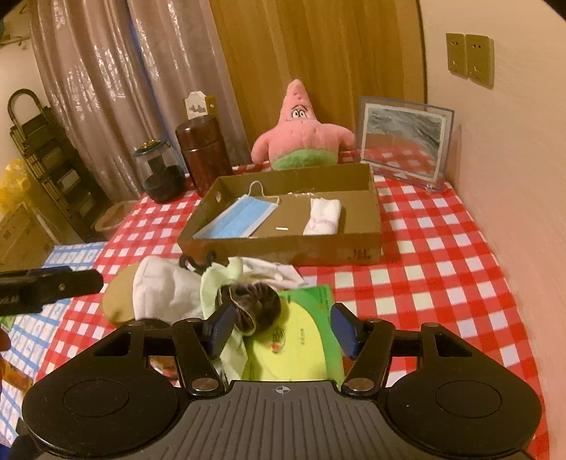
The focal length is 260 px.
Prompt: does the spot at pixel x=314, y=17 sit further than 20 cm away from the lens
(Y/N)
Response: Y.

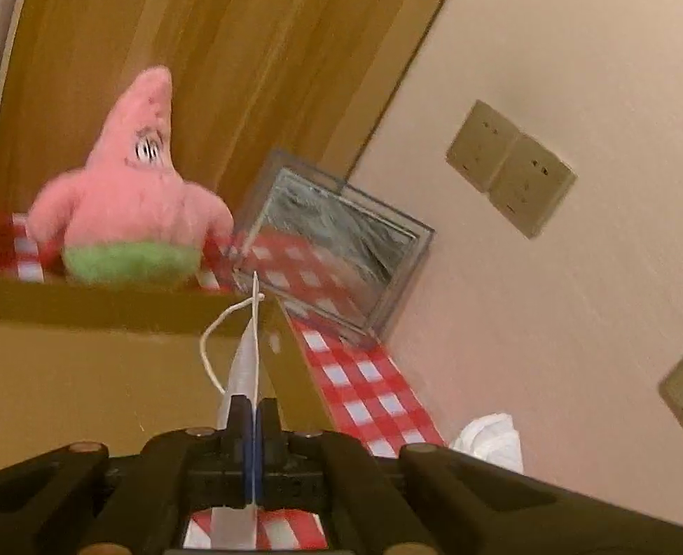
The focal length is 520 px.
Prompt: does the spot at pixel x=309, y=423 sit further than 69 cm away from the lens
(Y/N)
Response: N.

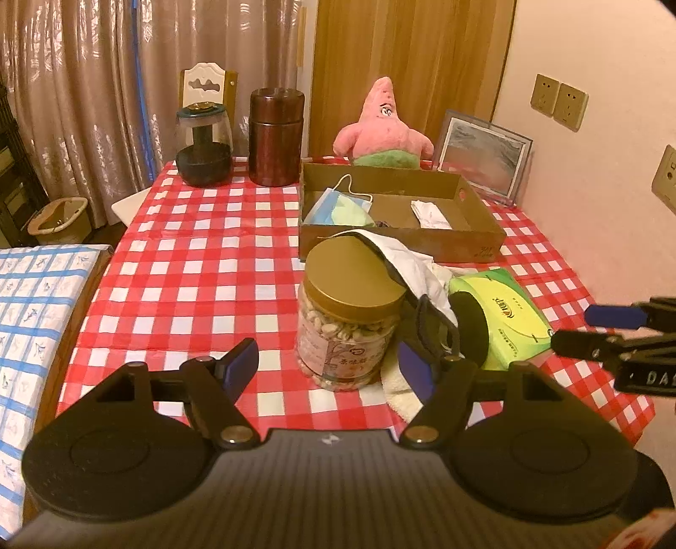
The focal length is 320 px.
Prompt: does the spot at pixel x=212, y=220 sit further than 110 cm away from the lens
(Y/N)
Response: N.

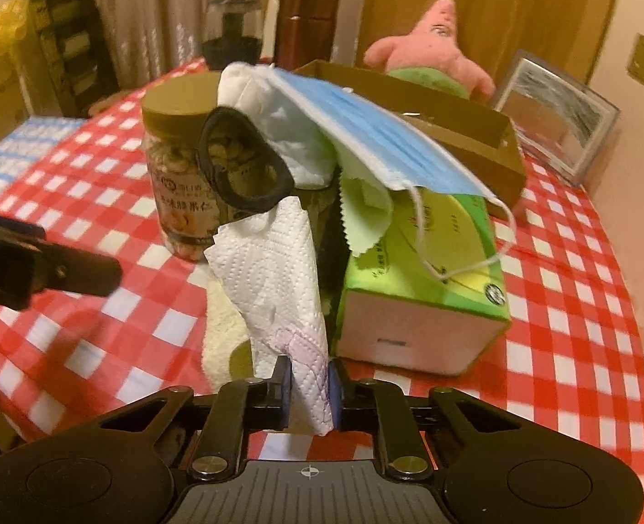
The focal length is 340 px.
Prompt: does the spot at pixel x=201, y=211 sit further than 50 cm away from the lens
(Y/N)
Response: N.

